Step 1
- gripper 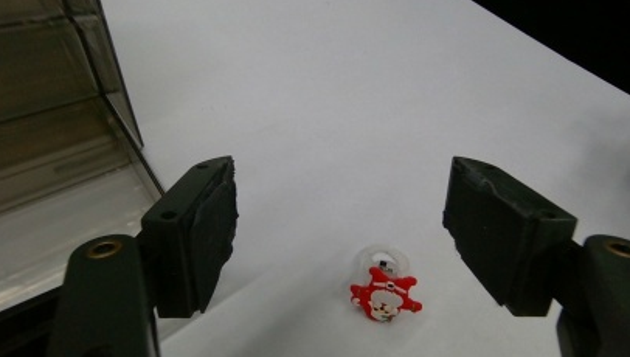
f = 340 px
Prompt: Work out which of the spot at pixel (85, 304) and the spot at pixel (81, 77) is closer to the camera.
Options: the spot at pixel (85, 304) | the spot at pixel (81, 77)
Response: the spot at pixel (85, 304)

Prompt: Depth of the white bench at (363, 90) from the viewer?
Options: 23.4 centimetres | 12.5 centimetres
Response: 23.4 centimetres

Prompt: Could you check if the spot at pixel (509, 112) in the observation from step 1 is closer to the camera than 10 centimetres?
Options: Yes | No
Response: No

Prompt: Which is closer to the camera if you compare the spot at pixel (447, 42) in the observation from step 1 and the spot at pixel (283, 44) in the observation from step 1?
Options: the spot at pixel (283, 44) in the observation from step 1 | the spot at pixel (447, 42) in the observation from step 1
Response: the spot at pixel (283, 44) in the observation from step 1

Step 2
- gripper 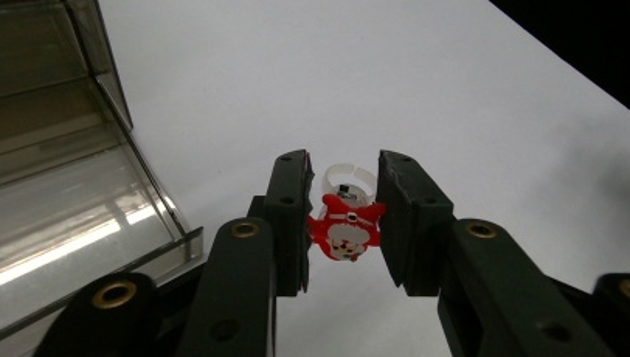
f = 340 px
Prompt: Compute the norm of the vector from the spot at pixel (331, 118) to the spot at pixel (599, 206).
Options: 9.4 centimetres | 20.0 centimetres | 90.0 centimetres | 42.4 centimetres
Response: 20.0 centimetres

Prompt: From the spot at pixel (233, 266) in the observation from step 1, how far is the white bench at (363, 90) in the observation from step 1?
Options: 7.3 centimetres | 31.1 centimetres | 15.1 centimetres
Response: 15.1 centimetres

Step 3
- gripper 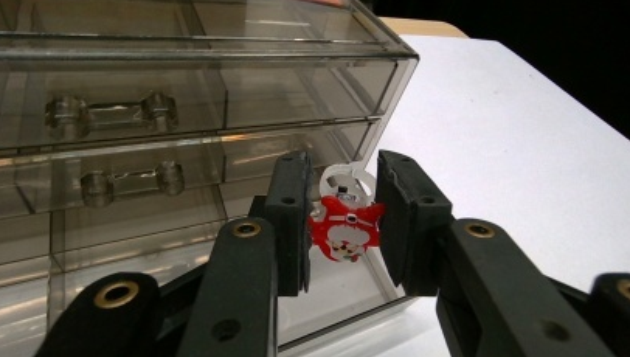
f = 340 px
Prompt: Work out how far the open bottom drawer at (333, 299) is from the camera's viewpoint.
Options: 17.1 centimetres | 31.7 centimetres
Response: 17.1 centimetres

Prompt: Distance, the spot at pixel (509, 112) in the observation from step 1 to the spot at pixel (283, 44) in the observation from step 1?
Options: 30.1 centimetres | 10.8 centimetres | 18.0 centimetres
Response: 18.0 centimetres

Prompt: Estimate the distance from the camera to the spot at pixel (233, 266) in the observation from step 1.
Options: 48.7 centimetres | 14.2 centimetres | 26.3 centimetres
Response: 14.2 centimetres

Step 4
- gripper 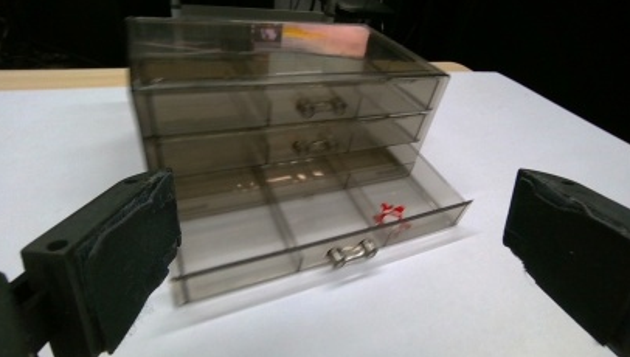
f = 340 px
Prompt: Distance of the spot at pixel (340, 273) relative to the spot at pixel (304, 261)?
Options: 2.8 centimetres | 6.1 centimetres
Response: 2.8 centimetres

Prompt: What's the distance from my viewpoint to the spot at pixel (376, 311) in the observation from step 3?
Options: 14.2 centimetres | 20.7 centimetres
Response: 14.2 centimetres

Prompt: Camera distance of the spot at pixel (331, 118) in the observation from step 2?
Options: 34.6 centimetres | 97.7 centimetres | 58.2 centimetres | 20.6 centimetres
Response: 20.6 centimetres

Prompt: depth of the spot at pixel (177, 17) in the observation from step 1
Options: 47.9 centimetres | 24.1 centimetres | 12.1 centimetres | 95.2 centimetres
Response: 24.1 centimetres

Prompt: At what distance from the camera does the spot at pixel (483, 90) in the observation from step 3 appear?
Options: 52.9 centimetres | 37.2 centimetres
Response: 37.2 centimetres

